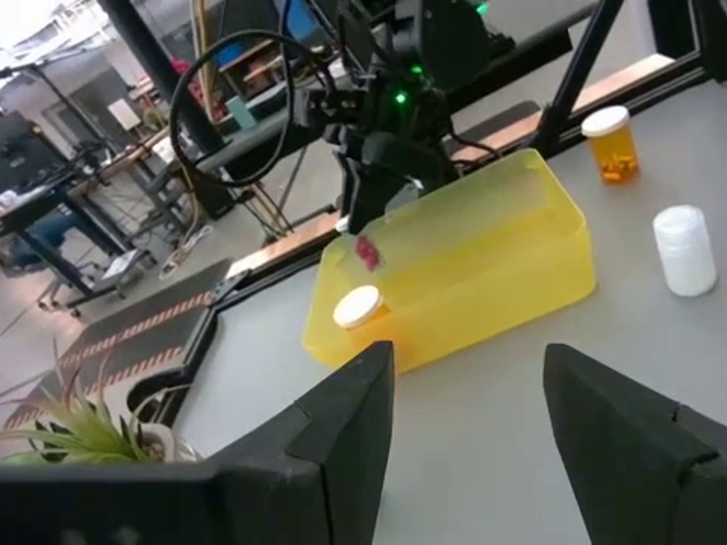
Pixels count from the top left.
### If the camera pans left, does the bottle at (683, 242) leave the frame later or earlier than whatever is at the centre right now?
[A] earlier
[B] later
A

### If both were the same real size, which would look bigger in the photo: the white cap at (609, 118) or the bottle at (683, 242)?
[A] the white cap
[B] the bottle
B

